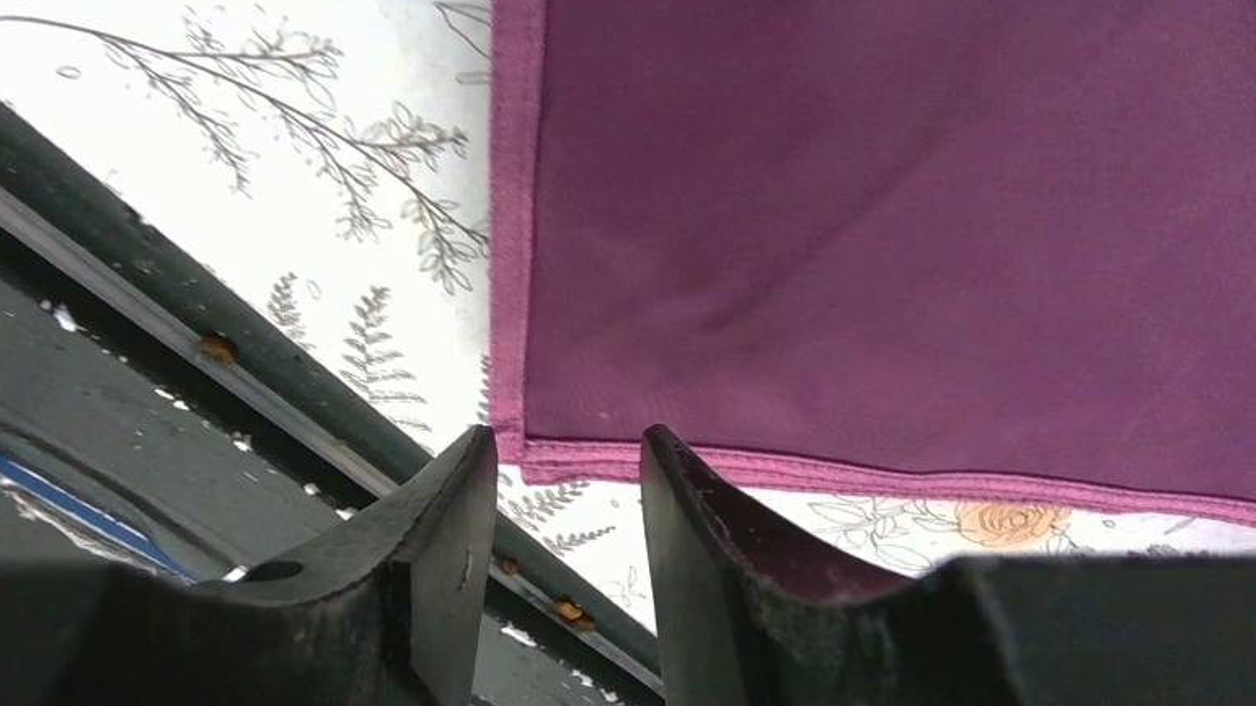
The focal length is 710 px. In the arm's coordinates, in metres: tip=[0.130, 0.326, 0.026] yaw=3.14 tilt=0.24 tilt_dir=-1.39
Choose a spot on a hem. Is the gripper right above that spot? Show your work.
Hem: pixel (852, 476)
Spot straight below the gripper: (571, 383)
Gap right in the picture ≈ 0.073 m
Gap up in the picture ≈ -0.033 m
Picture right, in the arm's axes = (cos(yaw), sin(yaw)) = (cos(3.14), sin(3.14)) = (-1.000, 0.002)
Picture up, in the arm's axes = (-sin(yaw), cos(yaw)) = (-0.002, -1.000)
Move = gap right × picture right + gap up × picture up = 0.073 × (-1.000, 0.002) + (-0.033) × (-0.002, -1.000) = (-0.073, 0.033) m
Goal = tip + move = (0.130, 0.326) + (-0.073, 0.033) = (0.057, 0.359) m
Length of the move = √((-0.073)² + 0.033²) = 0.080 m
Lined up (within 0.02 m)? 0.080 ≥ 0.02, so no
